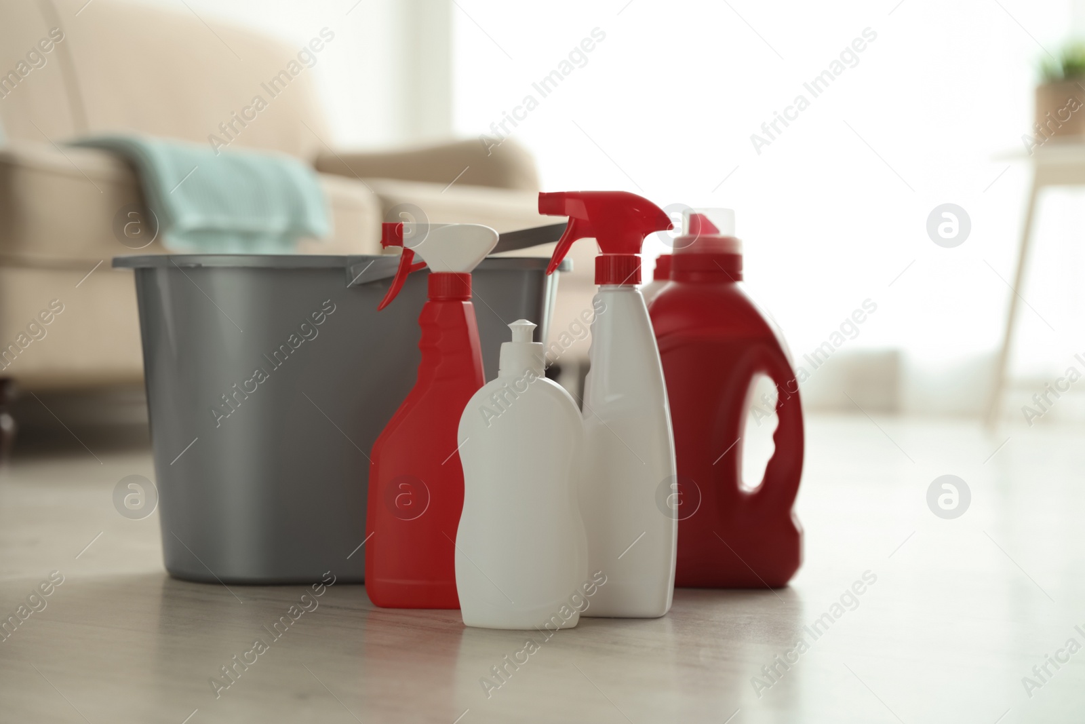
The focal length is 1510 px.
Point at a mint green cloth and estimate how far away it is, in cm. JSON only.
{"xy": [224, 195], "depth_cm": 195.1}
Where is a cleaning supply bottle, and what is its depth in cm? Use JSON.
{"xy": [621, 409], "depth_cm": 98.3}
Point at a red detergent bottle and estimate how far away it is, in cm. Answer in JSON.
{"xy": [428, 425], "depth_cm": 100.7}
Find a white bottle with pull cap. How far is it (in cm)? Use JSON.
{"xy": [521, 497], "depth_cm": 94.6}
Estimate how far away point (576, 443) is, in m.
0.962
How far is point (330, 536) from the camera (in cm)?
107.4
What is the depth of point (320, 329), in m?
1.061
